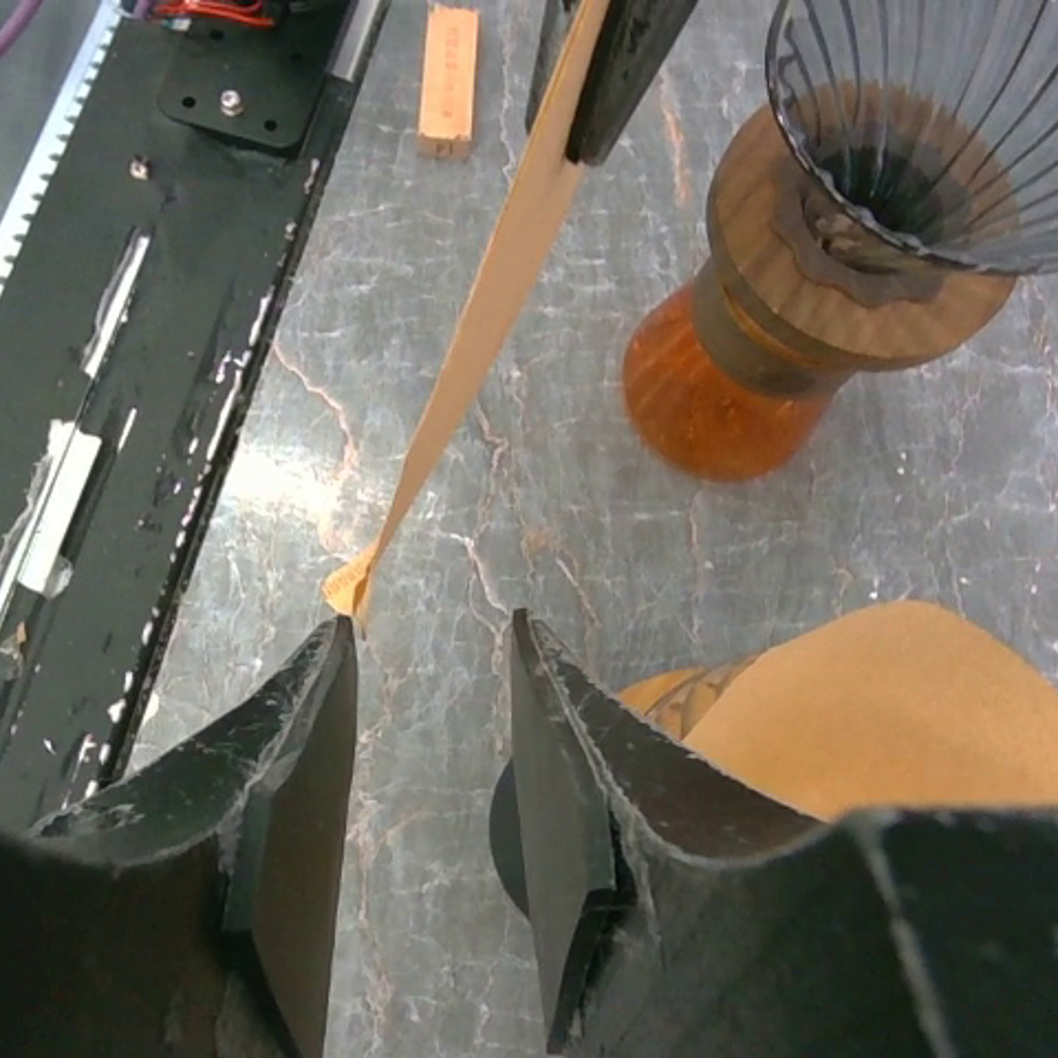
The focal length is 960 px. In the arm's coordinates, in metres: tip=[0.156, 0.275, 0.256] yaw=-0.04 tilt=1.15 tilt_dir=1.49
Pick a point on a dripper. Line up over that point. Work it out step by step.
Dripper: pixel (946, 111)
Going straight down, the gripper lands at: (388, 731)
Offset right in the image ~ 0.165 m
Offset up in the image ~ 0.178 m
Image right, in the arm's axes = (cos(yaw), sin(yaw)) = (cos(-0.04), sin(-0.04)) = (0.999, -0.040)
Image up, in the arm's axes = (-sin(yaw), cos(yaw)) = (0.040, 0.999)
Move = offset right * image right + offset up * image up = 0.165 * (0.999, -0.040) + 0.178 * (0.040, 0.999) = (0.172, 0.171) m
Goal = tip + move = (0.156, 0.275) + (0.172, 0.171) = (0.328, 0.446) m
Distance to move = sqrt(0.172**2 + 0.171**2) = 0.243 m
Lined up before the move (within 0.02 m)? 0.243 >= 0.02, so no
